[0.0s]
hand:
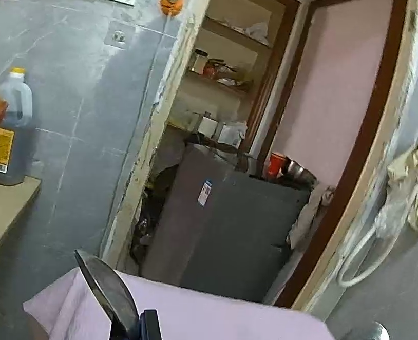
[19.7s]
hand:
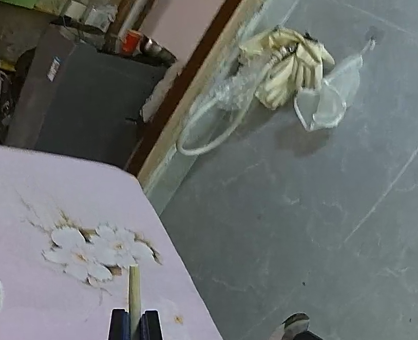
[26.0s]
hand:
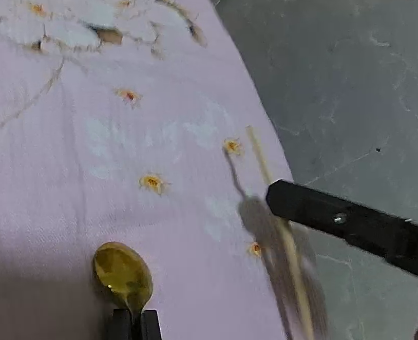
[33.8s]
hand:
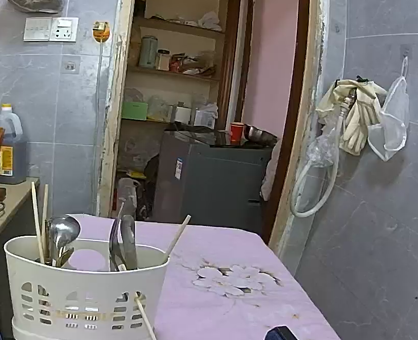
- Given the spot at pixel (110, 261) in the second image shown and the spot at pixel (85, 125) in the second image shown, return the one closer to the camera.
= spot at pixel (110, 261) in the second image shown
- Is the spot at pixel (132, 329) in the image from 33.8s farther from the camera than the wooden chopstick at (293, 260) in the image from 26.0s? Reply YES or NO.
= YES
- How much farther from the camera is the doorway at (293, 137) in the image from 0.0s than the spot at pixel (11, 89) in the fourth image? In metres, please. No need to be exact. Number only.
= 0.9
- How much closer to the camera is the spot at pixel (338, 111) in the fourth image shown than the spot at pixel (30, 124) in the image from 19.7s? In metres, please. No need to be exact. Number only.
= 0.2
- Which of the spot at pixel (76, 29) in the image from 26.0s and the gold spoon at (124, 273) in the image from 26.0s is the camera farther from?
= spot at pixel (76, 29) in the image from 26.0s
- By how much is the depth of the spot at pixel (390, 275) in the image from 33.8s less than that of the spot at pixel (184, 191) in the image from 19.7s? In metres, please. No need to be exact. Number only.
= 0.4
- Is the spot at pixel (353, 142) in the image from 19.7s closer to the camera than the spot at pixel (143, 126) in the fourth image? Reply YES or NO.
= YES
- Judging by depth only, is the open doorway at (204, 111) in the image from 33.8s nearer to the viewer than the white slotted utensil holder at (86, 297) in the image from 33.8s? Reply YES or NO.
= NO
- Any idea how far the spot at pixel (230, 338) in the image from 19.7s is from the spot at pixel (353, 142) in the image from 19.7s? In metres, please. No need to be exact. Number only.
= 0.7
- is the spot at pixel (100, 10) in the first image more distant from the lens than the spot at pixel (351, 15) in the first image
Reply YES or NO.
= NO
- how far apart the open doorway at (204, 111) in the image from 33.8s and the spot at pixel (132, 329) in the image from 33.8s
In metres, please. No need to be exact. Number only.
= 2.0
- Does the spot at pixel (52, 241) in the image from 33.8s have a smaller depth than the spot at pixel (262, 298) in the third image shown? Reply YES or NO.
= NO
